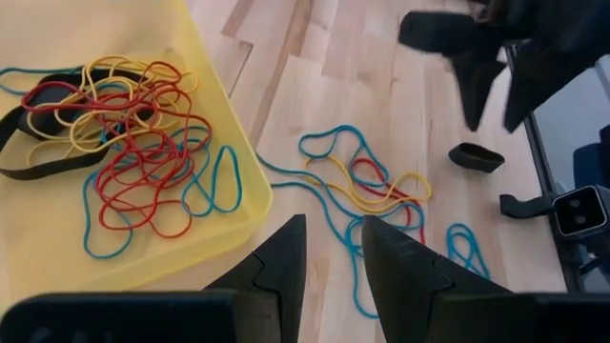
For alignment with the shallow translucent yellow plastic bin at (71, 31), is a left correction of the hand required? yes
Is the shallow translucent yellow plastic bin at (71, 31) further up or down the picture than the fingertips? up
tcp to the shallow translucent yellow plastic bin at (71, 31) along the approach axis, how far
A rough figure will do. roughly 10 inches
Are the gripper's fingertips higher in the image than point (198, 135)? no
